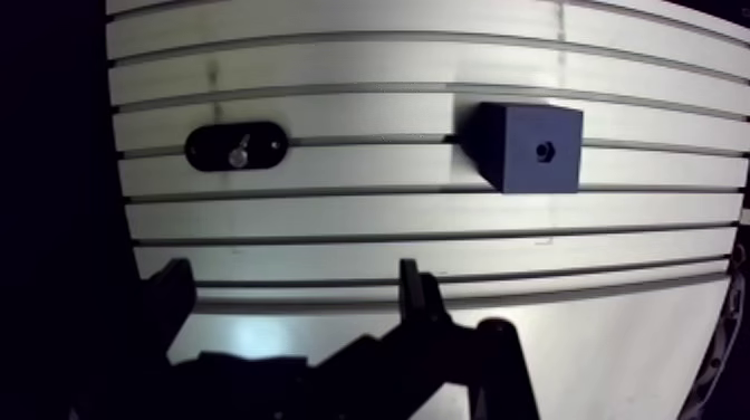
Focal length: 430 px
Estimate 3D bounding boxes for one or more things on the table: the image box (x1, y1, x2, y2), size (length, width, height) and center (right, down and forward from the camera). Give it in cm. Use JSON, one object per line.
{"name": "dark blue block", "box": [458, 103, 583, 193], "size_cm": [9.6, 7.4, 7.1], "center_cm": [13.1, -6.1, 37.4]}

